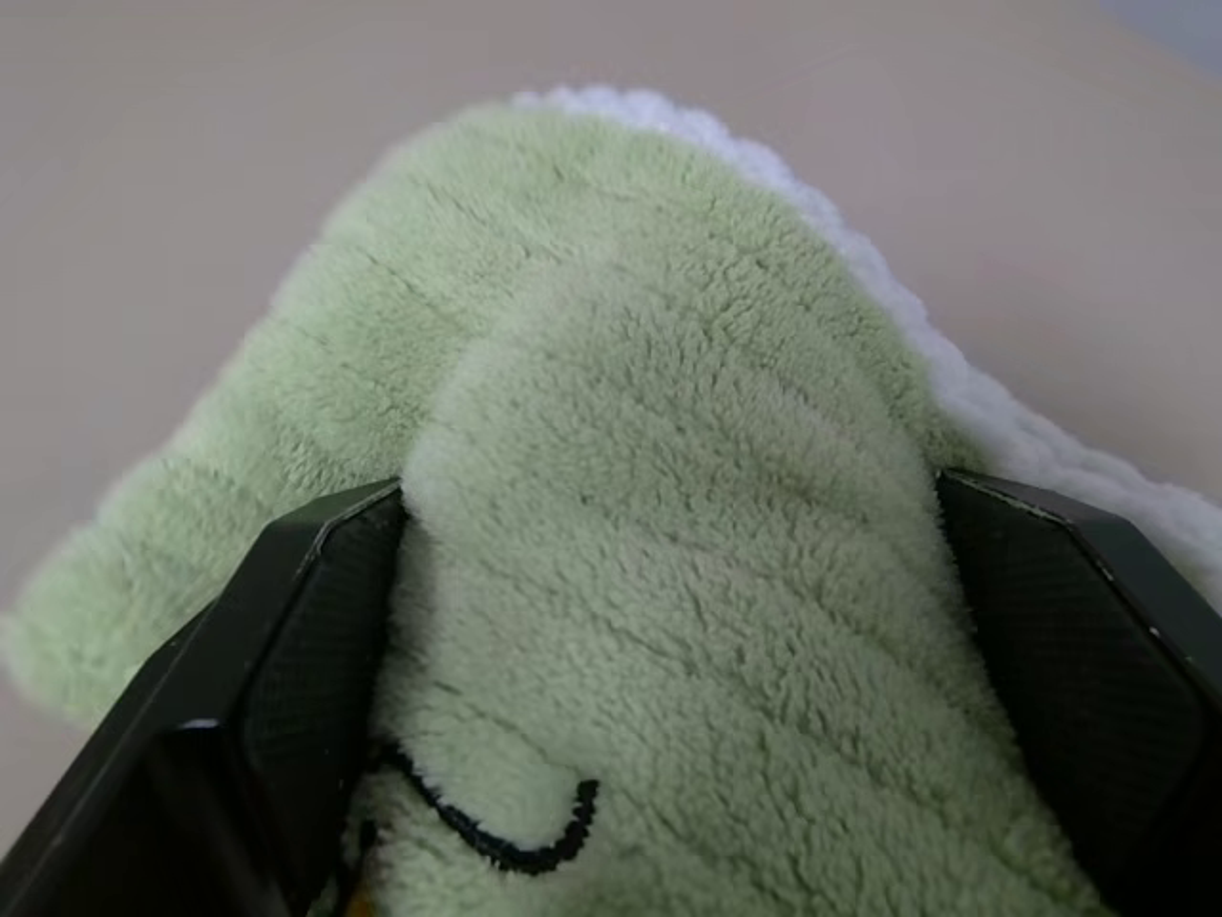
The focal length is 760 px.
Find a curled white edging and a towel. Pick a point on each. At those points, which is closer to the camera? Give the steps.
Curled white edging: pixel (1028, 449), depth ≈ 9.6 cm
Towel: pixel (684, 686), depth ≈ 7.2 cm
Depths: 7.2 < 9.6
Answer: towel
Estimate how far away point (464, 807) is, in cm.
7.1
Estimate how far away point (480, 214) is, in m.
0.107
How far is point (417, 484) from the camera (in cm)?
8.9
